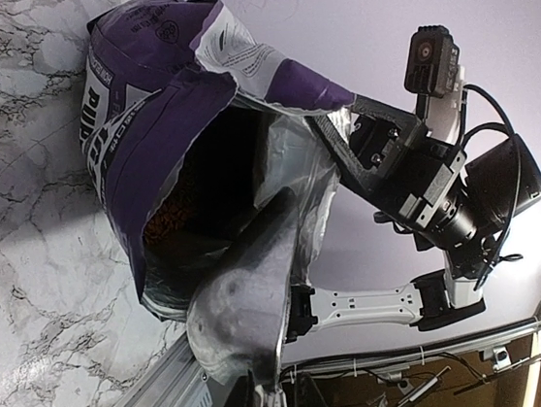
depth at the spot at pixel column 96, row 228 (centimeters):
28
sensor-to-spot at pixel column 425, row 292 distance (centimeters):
50
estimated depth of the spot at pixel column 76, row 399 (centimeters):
20
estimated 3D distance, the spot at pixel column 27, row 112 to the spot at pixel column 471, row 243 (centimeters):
41
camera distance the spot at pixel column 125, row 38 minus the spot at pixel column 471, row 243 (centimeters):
-7
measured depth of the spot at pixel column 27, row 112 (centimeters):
21
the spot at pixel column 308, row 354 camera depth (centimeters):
72
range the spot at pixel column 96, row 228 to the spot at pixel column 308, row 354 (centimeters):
61
